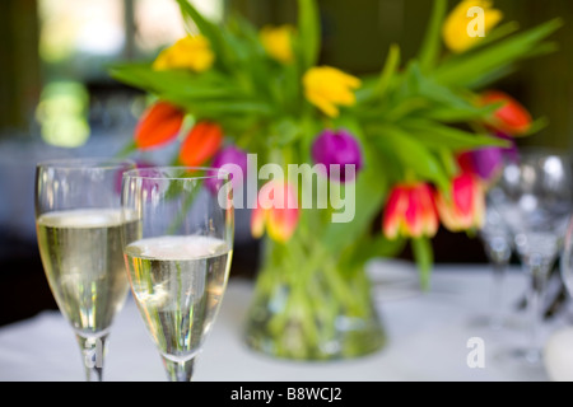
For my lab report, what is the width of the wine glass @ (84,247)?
approx. 2.5 inches
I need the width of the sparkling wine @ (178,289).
approx. 2.2 inches
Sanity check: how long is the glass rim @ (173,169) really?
approx. 2.6 inches
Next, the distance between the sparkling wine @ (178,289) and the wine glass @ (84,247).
approx. 3.7 inches
